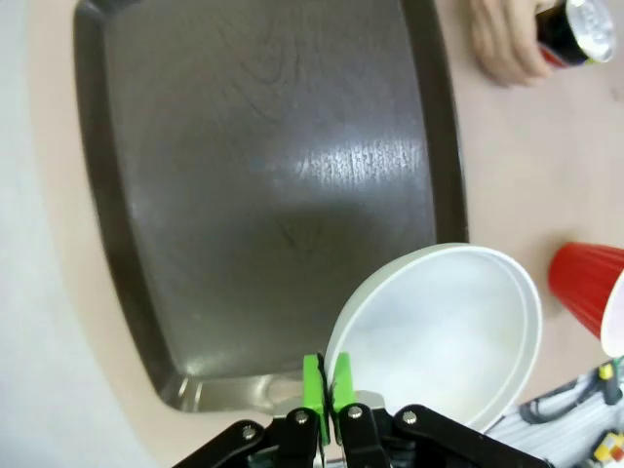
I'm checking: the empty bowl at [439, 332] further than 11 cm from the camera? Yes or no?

Yes

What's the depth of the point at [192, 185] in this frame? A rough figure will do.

Around 26 cm

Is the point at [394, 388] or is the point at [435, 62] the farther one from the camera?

The point at [435, 62]

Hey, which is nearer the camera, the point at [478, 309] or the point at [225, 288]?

The point at [478, 309]

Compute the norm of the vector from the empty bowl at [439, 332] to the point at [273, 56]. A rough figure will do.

Around 22 cm

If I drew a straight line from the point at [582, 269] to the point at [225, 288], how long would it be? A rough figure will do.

Around 32 cm

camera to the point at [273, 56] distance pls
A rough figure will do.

Around 24 cm

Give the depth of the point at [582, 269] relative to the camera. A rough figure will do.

Around 25 cm

